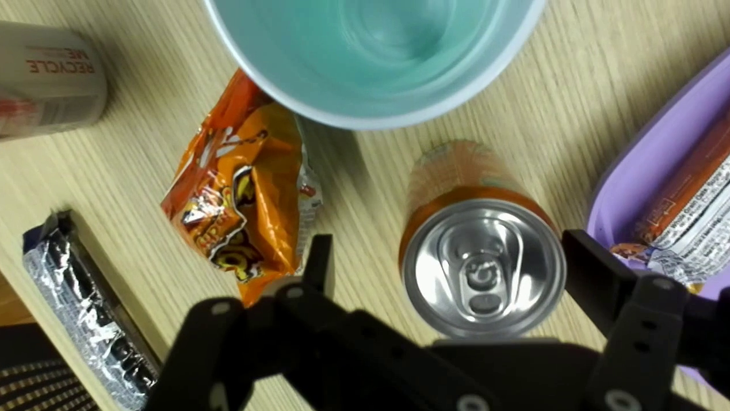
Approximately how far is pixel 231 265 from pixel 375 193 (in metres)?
0.092

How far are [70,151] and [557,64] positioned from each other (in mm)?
288

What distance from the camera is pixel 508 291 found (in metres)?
0.142

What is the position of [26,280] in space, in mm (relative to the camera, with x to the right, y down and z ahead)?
(-238, 53, 297)

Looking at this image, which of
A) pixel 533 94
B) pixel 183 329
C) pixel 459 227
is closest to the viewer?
pixel 183 329

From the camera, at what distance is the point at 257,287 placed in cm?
21.3

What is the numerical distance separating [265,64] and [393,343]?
0.084 m

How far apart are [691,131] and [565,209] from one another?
2.75 inches

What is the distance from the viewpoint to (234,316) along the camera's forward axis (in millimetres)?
102

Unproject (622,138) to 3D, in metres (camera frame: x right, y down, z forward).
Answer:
(0.135, -0.035, 0.219)

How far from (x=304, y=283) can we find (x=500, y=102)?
6.09 inches

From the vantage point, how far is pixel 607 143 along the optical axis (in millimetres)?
220

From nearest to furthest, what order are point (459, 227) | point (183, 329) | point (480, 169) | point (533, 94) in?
point (183, 329), point (459, 227), point (480, 169), point (533, 94)

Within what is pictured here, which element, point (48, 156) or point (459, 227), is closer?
point (459, 227)

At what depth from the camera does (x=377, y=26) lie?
0.215 m

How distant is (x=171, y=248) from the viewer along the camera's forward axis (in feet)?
0.900

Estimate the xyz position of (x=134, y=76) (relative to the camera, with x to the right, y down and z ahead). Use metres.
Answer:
(-0.133, -0.074, 0.243)

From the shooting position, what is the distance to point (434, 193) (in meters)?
0.150

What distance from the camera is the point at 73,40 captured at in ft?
0.740

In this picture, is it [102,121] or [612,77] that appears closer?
[612,77]

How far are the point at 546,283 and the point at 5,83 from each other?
23.2cm

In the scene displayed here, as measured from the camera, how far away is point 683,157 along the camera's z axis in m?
0.214

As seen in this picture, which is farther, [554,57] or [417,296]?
[554,57]
